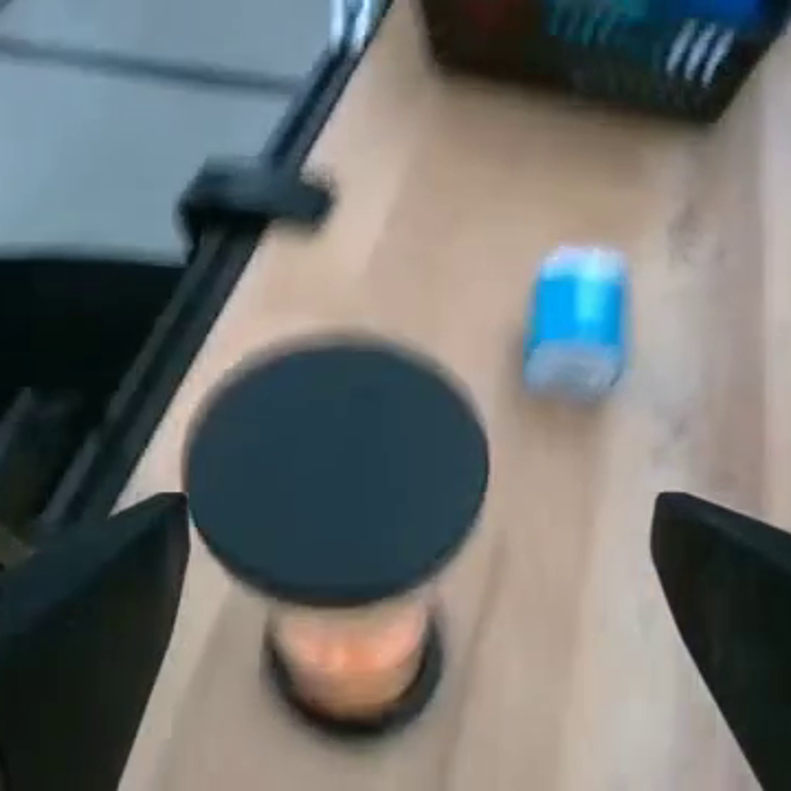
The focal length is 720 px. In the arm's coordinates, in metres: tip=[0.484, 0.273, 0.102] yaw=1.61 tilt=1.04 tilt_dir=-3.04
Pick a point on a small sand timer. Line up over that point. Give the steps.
Small sand timer: at (339, 447)
Spot straight below the gripper: (419, 520)
Offset right in the picture ≈ -0.012 m
Offset up in the picture ≈ 0.007 m
Picture right, in the arm's axes = (cos(yaw), sin(yaw)) = (cos(1.61), sin(1.61)) = (-0.039, 0.999)
Picture up, in the arm's axes = (-sin(yaw), cos(yaw)) = (-0.999, -0.039)
Move = offset right · picture right + offset up · picture up = -0.012 · (-0.039, 0.999) + 0.007 · (-0.999, -0.039) = (-0.007, -0.012) m
Target = tip + move = (0.484, 0.273) + (-0.007, -0.012) = (0.477, 0.261) m
Length of the move = √((-0.007)² + (-0.012)²) = 0.014 m
Lined up already (within 0.02 m)? 0.014 < 0.02, so yes
